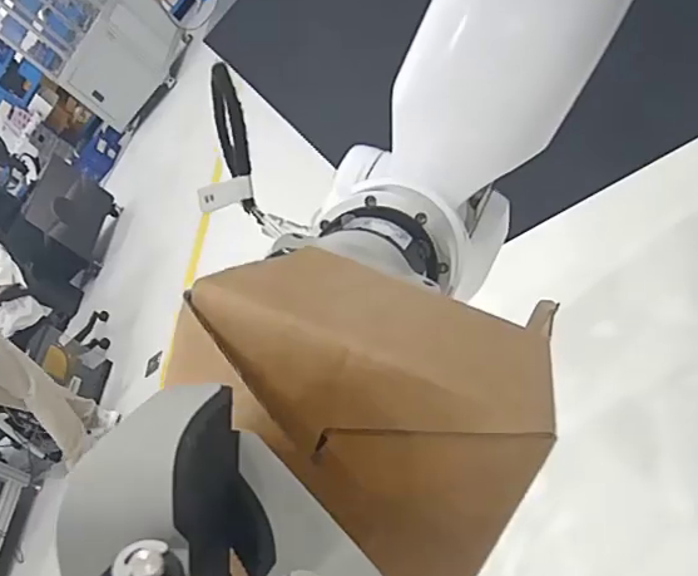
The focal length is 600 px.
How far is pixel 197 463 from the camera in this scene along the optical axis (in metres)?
0.101

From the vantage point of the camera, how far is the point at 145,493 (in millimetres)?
92

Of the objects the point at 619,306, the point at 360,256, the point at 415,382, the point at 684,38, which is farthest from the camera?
the point at 684,38

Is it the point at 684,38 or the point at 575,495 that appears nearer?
the point at 575,495

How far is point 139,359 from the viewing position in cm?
285.0

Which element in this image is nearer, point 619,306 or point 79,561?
point 79,561

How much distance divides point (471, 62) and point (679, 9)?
0.873 meters

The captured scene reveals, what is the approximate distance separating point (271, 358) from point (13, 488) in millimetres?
3300

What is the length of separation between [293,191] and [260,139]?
0.755 meters

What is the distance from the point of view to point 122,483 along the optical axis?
9.3cm

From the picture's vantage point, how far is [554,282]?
0.563 meters

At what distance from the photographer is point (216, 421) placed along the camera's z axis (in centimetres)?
11.2

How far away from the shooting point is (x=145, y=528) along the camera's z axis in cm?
8.8

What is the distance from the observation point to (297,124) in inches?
46.04

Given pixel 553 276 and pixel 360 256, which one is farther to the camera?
pixel 553 276

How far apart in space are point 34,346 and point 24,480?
0.719 meters

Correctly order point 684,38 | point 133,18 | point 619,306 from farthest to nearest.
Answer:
1. point 133,18
2. point 684,38
3. point 619,306

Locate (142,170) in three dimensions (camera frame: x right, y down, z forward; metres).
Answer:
(-1.646, -0.963, 4.922)

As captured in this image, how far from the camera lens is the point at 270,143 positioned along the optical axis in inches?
124.50

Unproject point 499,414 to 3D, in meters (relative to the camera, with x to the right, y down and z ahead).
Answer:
(0.033, 0.028, 0.137)

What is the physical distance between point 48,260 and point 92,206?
0.589 m

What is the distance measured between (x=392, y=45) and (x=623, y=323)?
0.714 metres

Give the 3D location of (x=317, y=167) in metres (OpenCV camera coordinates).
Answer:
(-0.135, -0.480, 2.641)
